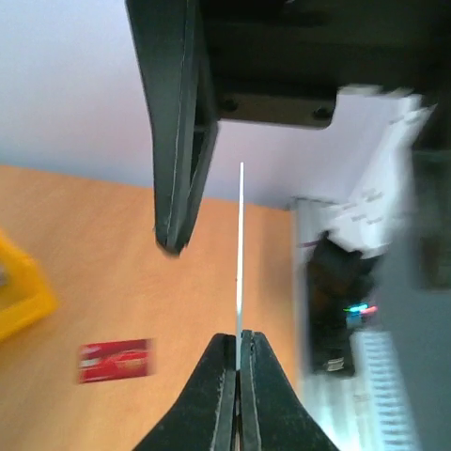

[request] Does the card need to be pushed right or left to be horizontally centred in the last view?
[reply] right
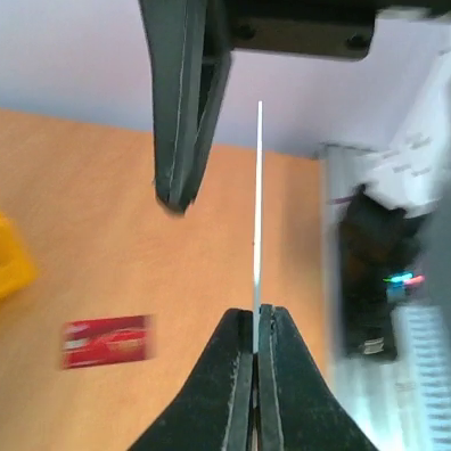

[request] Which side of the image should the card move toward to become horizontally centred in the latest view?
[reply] right
